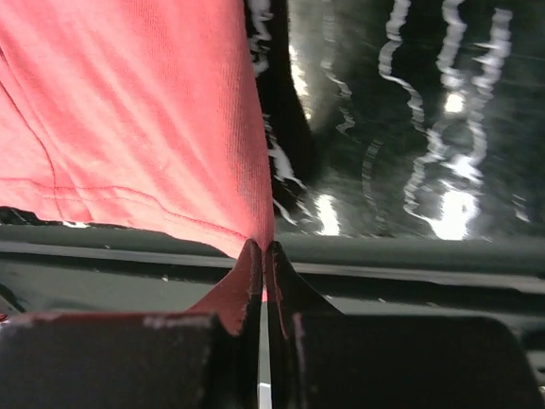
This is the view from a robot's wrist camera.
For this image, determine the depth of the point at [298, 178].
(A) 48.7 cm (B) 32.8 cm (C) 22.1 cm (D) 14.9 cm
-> (D)
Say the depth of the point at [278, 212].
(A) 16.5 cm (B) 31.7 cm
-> (A)
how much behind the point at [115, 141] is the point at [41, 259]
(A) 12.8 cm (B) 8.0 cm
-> (A)
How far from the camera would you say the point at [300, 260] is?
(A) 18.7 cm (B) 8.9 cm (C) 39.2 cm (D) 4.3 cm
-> (A)
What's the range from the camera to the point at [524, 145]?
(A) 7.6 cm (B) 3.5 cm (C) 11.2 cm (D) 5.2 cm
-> (C)
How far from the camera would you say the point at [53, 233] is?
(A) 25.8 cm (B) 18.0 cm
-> (A)
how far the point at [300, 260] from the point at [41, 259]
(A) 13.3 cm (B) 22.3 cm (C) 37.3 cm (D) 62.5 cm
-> (B)
